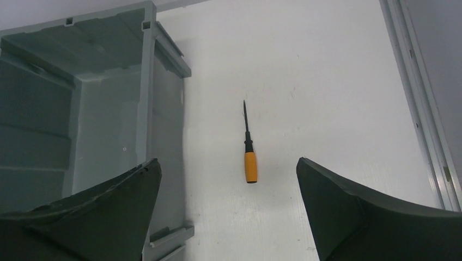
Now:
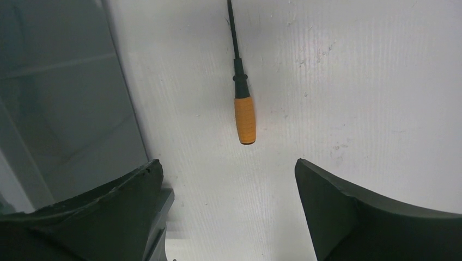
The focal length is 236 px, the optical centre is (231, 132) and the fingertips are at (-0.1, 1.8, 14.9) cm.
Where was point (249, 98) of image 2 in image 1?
[254, 153]
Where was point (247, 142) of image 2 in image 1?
[251, 181]
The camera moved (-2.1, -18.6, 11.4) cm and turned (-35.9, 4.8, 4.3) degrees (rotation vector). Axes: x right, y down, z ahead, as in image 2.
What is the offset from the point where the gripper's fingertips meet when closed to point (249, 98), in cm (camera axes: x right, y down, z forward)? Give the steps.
Same point in image 1: (254, 153)
Lens distortion: small
With the camera's turn undone = (254, 153) rotated by (35.9, -4.8, -4.3) degrees = (231, -10)
Parallax in y = -10 - 98 = -108 px
Pixels from centre = -10 - 132 = -142 px
Depth = (focal length · move down - pixels from centre · move ahead) / parallax = (236 · (-18.6) - (-142) · 11.4) / (-108) = (-4389.6 - (-1618.8)) / (-108) = -2770.8 / (-108) = 25.7 cm
Right of the camera = (x - centre x) · depth / focal length = (249 - 231) · 25.7 / 236 = 2.0 cm
Down from the camera = (y - centre y) · depth / focal length = (98 - 132) · 25.7 / 236 = -3.7 cm
From the fingertips = (right, down, depth) - fingertips = (2.0, -3.7, 25.7) - (-0.1, 1.8, 14.9) = (2.1, -5.5, 10.8) cm
Between the fingers? no
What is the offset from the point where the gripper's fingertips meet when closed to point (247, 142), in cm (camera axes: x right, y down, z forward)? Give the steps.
Same point in image 1: (251, 181)
Lens distortion: small
With the camera's turn undone = (251, 181) rotated by (35.9, -4.8, -4.3) degrees = (229, 25)
Parallax in y = 25 - 142 = -117 px
Pixels from centre = 25 - 132 = -107 px
Depth = (focal length · move down - pixels from centre · move ahead) / parallax = (236 · (-18.6) - (-107) · 11.4) / (-117) = (-4389.6 - (-1219.8)) / (-117) = -3169.8 / (-117) = 27.1 cm
Right of the camera = (x - centre x) · depth / focal length = (247 - 231) · 27.1 / 236 = 1.8 cm
Down from the camera = (y - centre y) · depth / focal length = (142 - 132) · 27.1 / 236 = 1.1 cm
From the fingertips = (right, down, depth) - fingertips = (1.8, 1.1, 27.1) - (-0.1, 1.8, 14.9) = (1.9, -0.7, 12.2) cm
Between the fingers? no
